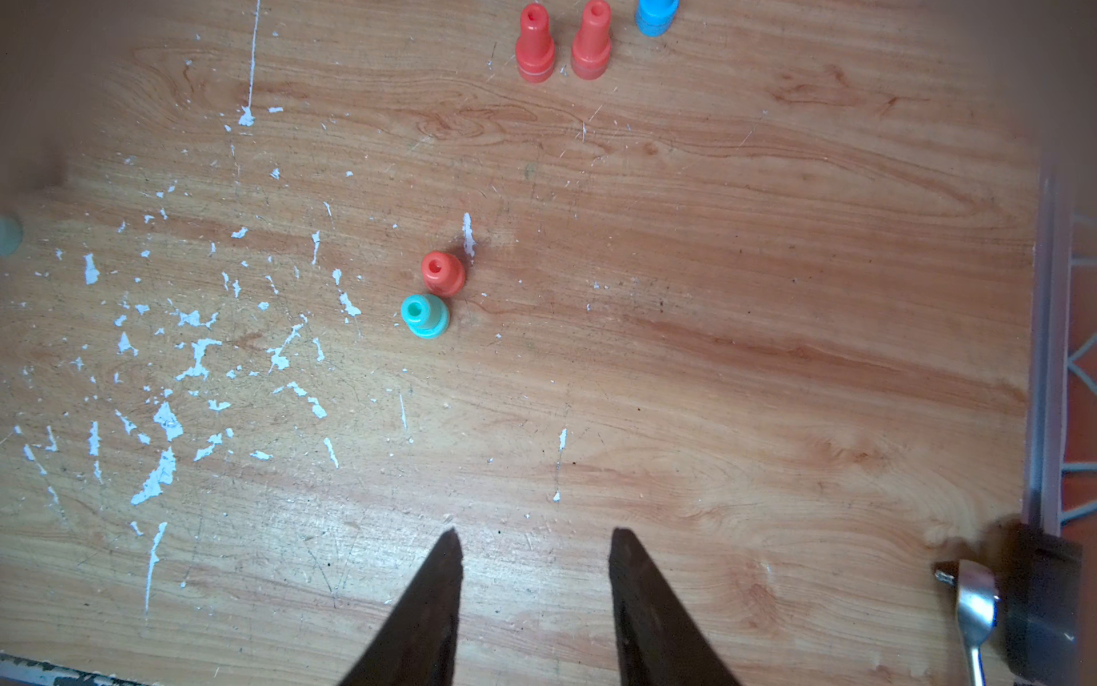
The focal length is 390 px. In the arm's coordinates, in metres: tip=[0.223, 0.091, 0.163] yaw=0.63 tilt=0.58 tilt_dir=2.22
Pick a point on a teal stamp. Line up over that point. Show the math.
Teal stamp: pixel (424, 315)
Where the gripper would land: (541, 448)
Error right in the image ≈ -0.067 m
Error up in the image ≈ 0.074 m
Image right, in the arm's axes = (cos(yaw), sin(yaw)) = (cos(0.63), sin(0.63)) = (0.808, 0.589)
Image up, in the arm's axes = (-sin(yaw), cos(yaw)) = (-0.589, 0.808)
Move = error right * image right + error up * image up = -0.067 * (0.808, 0.589) + 0.074 * (-0.589, 0.808) = (-0.098, 0.020) m
Goal = tip + move = (0.223, 0.091) + (-0.098, 0.020) = (0.125, 0.111) m
Distance to move = sqrt((-0.098)^2 + 0.020^2) = 0.100 m
Lined up already (within 0.02 m)? 0.100 >= 0.02, so no
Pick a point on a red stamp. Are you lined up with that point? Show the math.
Red stamp: pixel (441, 273)
Where the gripper would land: (541, 448)
Error right in the image ≈ -0.058 m
Error up in the image ≈ 0.097 m
Image right, in the arm's axes = (cos(yaw), sin(yaw)) = (cos(0.63), sin(0.63)) = (0.808, 0.589)
Image up, in the arm's axes = (-sin(yaw), cos(yaw)) = (-0.589, 0.808)
Move = error right * image right + error up * image up = -0.058 * (0.808, 0.589) + 0.097 * (-0.589, 0.808) = (-0.104, 0.044) m
Goal = tip + move = (0.223, 0.091) + (-0.104, 0.044) = (0.119, 0.135) m
Distance to move = sqrt((-0.104)^2 + 0.044^2) = 0.113 m
Lined up (within 0.02 m)? 0.113 >= 0.02, so no
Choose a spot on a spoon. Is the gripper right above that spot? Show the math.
Spoon: pixel (977, 605)
Where the gripper would land: (541, 448)
Error right in the image ≈ 0.249 m
Error up in the image ≈ -0.075 m
Image right, in the arm's axes = (cos(yaw), sin(yaw)) = (cos(0.63), sin(0.63)) = (0.808, 0.589)
Image up, in the arm's axes = (-sin(yaw), cos(yaw)) = (-0.589, 0.808)
Move = error right * image right + error up * image up = 0.249 * (0.808, 0.589) + (-0.075) * (-0.589, 0.808) = (0.245, 0.086) m
Goal = tip + move = (0.223, 0.091) + (0.245, 0.086) = (0.468, 0.177) m
Distance to move = sqrt(0.245^2 + 0.086^2) = 0.260 m
Lined up (within 0.02 m)? 0.260 >= 0.02, so no
